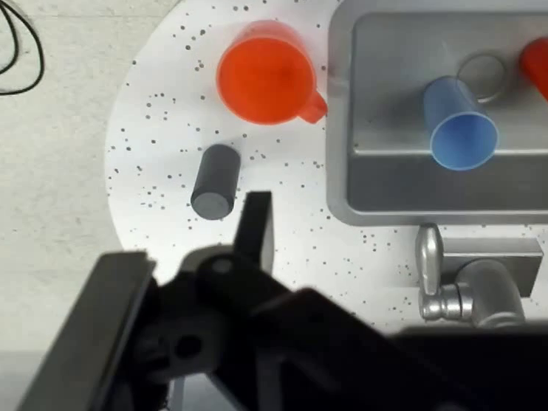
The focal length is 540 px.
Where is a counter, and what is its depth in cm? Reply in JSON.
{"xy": [292, 174], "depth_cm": 39.9}
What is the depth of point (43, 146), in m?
1.03
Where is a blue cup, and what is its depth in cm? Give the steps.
Location: (463, 134)
Endpoints: (426, 129), (488, 117)
Apparent size = √((488 − 426)² + (129 − 117)²) = 63 px
True size ≈ 4.4 cm
Distance = focal length × true size / apparent size = 540 × 4.4 / 63 = 37.7 cm
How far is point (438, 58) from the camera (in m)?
0.42
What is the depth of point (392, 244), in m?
0.44
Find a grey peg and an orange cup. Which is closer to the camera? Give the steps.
Grey peg: pixel (216, 182), depth ≈ 34.5 cm
Orange cup: pixel (265, 76), depth ≈ 30.6 cm
Compare the depths: 30.6 < 34.5
Closer: orange cup
